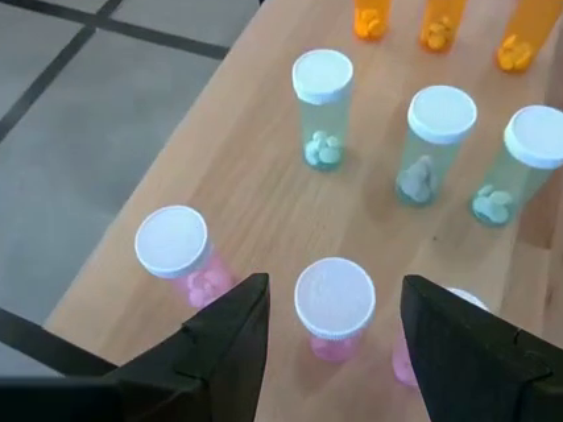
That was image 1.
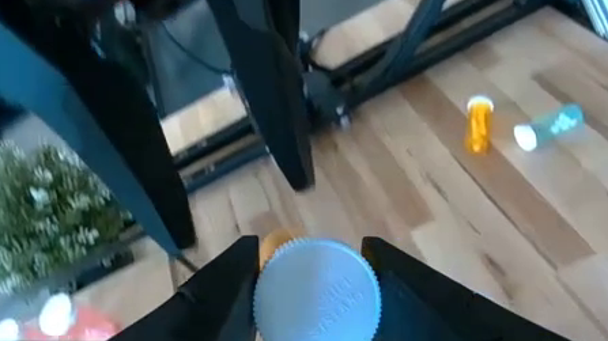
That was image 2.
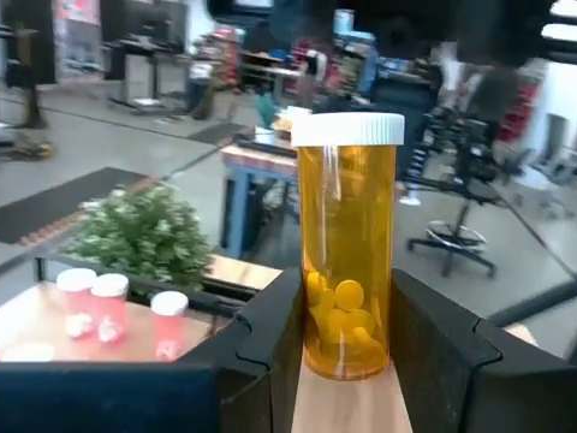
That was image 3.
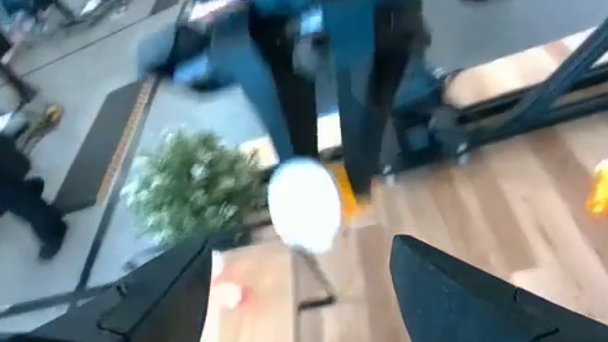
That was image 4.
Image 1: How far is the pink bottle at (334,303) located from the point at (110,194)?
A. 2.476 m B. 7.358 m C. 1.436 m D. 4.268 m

C

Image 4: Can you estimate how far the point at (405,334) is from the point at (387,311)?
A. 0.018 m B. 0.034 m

B

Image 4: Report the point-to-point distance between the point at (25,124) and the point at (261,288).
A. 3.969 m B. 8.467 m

A

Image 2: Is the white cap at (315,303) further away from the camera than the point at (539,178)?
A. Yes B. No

B

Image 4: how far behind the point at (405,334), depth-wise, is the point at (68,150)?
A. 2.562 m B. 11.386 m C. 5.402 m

A

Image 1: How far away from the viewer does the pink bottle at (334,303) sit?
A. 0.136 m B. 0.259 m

A

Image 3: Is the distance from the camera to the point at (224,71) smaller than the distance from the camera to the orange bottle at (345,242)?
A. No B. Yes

A

